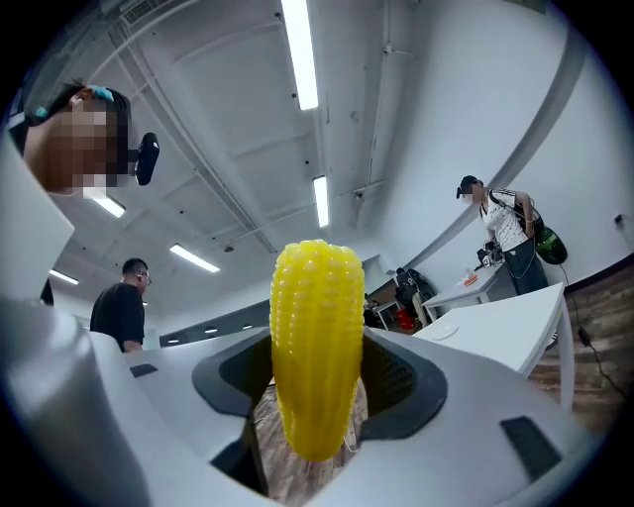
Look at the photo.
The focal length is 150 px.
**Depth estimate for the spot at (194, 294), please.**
Approximately 3.91 m

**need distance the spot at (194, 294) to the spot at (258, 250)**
Approximately 2.61 m

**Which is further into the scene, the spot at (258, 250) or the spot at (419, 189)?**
The spot at (258, 250)

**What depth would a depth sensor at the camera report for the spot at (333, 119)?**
Approximately 1.72 m

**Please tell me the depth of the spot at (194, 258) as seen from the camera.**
Approximately 2.26 m

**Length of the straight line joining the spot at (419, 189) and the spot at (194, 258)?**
Approximately 3.99 m

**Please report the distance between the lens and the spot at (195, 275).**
Approximately 4.07 m

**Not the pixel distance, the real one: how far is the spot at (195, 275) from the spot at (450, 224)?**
Approximately 6.40 m

